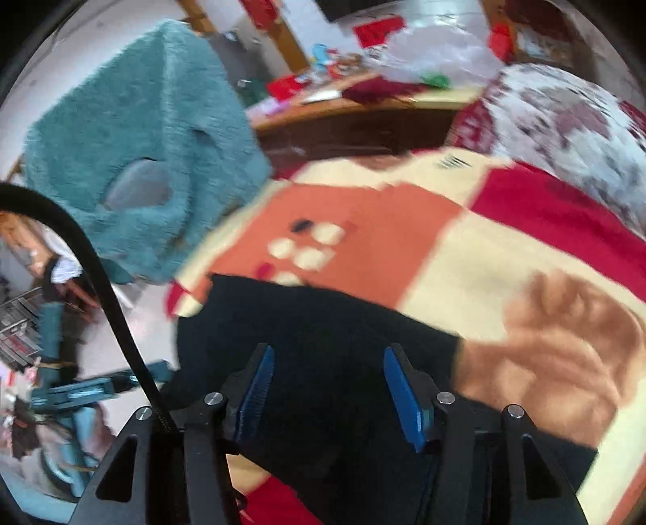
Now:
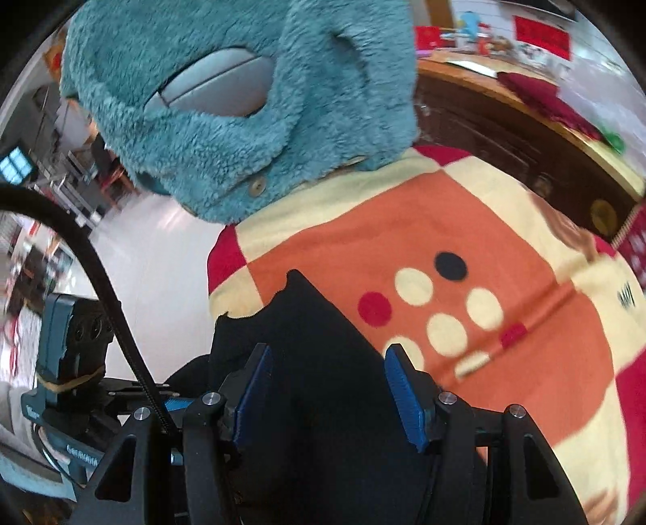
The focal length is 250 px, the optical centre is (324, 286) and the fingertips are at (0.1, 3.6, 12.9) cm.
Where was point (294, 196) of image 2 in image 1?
[204, 241]
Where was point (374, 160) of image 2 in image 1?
[245, 198]
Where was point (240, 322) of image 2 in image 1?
[195, 321]
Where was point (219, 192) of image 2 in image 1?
[159, 257]
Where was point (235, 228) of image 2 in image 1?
[174, 276]
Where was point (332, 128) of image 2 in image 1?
[212, 189]
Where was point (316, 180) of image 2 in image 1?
[213, 226]
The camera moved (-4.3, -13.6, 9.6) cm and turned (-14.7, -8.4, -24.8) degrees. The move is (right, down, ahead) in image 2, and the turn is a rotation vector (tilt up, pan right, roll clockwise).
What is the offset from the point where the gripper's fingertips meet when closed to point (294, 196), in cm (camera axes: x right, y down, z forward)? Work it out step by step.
Match in image 1: (204, 241)
Lens distortion: too large to triangulate
Estimated depth ≈ 28.2 cm
Right of the camera ≈ -3.5 cm
Down from the camera ≈ -10.6 cm
From the fingertips = (right, down, depth) - fingertips = (-3.5, -10.6, 28.2) - (0.1, 3.6, 12.9) = (-3.6, -14.2, 15.3) cm
Between the fingers? no
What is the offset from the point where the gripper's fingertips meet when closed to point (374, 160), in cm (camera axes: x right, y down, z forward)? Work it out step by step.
Match in image 1: (245, 198)
Lens distortion: noticeable, but triangulation still works here
Without the rotation = (245, 198) rotated by (14.7, 8.4, 24.8) degrees = (338, 100)
Disparity in y = 100 - 160 = -60 px
Pixels from centre = 100 - 286 = -186 px
Depth = (focal length × move down - pixels from centre × move ahead) / disparity = (250 × (-13.6) - (-186) × 9.6) / (-60) = (-3400 - (-1785.6)) / (-60) = -1614.4 / (-60) = 26.9 cm
Right of the camera ≈ 6.0 cm
Down from the camera ≈ -15.2 cm
From the fingertips = (right, down, depth) - fingertips = (6.0, -15.2, 26.9) - (0.1, 3.6, 12.9) = (5.9, -18.8, 14.0) cm
Between the fingers? no
